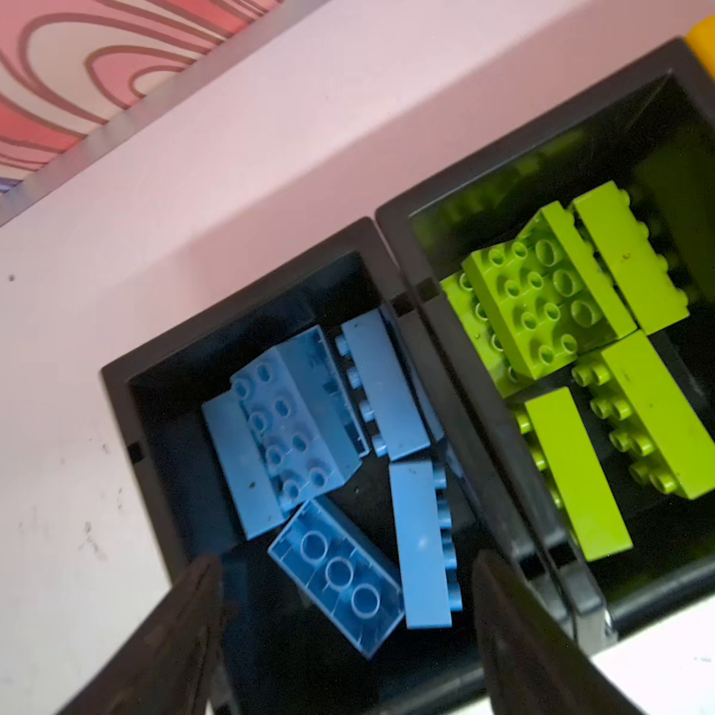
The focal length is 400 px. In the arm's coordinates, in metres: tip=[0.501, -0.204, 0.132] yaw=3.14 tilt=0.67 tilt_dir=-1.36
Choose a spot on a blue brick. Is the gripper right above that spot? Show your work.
Blue brick: pixel (338, 575)
Spot straight below the gripper: (379, 498)
Gap right in the image ≈ -0.019 m
Gap up in the image ≈ -0.030 m
Image right, in the arm's axes = (cos(yaw), sin(yaw)) = (cos(3.14), sin(3.14)) = (-1.000, 0.002)
Image up, in the arm's axes = (-sin(yaw), cos(yaw)) = (-0.002, -1.000)
Move = gap right × image right + gap up × image up = -0.019 × (-1.000, 0.002) + (-0.030) × (-0.002, -1.000) = (0.019, 0.030) m
Goal = tip + move = (0.501, -0.204) + (0.019, 0.030) = (0.520, -0.174) m
Distance to move = √(0.019² + 0.030²) = 0.036 m
Lined up (within 0.02 m)? 0.036 ≥ 0.02, so no
